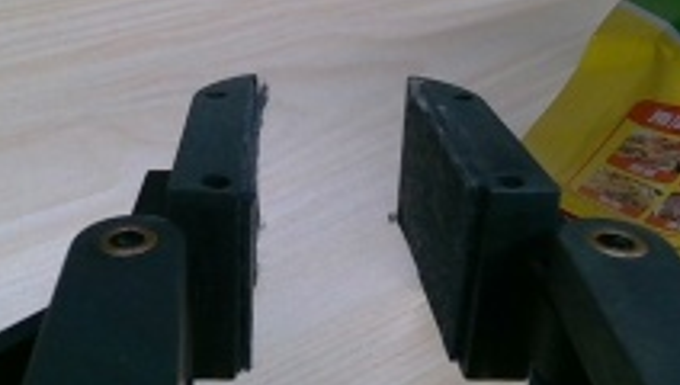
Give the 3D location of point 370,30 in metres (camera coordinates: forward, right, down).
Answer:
(0.276, 0.012, -0.065)

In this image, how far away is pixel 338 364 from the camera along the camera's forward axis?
19.4 centimetres

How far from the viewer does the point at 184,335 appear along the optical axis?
0.065m

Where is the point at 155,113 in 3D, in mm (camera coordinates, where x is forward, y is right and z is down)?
(227, -62, -26)

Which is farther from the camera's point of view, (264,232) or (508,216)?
(264,232)

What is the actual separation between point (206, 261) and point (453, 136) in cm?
3.6

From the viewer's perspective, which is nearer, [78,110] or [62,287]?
[62,287]

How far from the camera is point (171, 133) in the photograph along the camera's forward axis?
0.224 metres

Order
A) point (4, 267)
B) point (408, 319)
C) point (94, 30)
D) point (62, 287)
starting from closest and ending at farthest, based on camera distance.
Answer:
point (62, 287) < point (4, 267) < point (408, 319) < point (94, 30)

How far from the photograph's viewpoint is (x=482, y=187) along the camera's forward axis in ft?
0.267

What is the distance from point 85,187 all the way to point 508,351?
0.502 ft

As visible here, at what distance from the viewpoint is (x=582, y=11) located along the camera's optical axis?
31.7cm

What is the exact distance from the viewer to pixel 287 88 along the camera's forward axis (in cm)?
24.7

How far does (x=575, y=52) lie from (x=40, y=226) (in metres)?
0.223

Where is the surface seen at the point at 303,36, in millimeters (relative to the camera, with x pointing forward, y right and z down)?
(264, -15, -60)

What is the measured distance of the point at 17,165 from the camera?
0.203 m

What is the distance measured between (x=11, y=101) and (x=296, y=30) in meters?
0.108

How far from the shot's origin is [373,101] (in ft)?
0.832

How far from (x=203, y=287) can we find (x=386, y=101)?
0.181m

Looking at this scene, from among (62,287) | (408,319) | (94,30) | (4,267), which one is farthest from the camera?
(94,30)

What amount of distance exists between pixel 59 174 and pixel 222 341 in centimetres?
14.0

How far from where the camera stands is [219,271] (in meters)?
0.082
